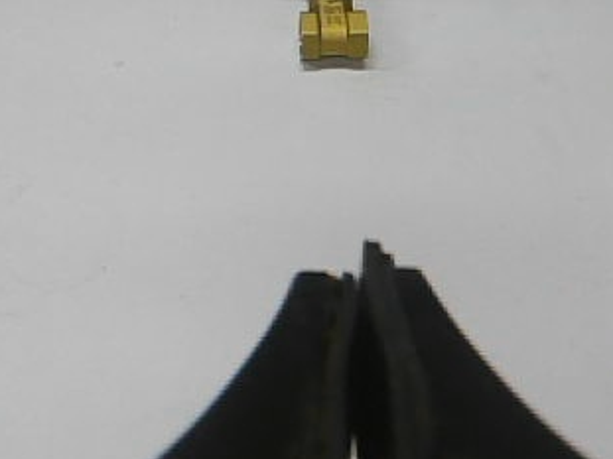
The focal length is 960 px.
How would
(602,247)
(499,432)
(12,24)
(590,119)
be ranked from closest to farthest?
(499,432) < (602,247) < (590,119) < (12,24)

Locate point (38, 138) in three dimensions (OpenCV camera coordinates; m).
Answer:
(-0.121, -0.041, 0.444)

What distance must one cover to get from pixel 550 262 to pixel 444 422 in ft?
1.08

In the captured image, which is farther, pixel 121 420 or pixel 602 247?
pixel 602 247

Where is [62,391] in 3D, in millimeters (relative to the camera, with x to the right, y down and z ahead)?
(-88, 57, 366)

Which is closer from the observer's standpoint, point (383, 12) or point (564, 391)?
point (564, 391)

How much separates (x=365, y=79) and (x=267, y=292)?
0.13m

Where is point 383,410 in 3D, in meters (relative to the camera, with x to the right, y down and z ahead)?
(0.008, 0.018, 0.098)

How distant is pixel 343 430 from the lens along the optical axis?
0.09 m

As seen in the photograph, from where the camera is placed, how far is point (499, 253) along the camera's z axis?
404 mm

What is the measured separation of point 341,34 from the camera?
1.519 ft

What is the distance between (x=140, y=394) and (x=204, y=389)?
0.02m

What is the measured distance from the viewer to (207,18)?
49.9cm

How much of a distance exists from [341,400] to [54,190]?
0.35 meters

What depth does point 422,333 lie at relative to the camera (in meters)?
0.11

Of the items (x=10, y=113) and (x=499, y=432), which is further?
(x=10, y=113)

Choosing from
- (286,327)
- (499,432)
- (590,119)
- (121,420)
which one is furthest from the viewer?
(590,119)

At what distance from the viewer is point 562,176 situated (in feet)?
1.42

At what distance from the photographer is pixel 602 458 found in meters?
0.35

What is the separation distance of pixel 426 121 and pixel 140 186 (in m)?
0.14

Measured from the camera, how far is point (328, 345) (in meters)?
0.10

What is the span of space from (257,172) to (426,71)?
0.11 metres

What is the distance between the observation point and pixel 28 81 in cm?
46.8
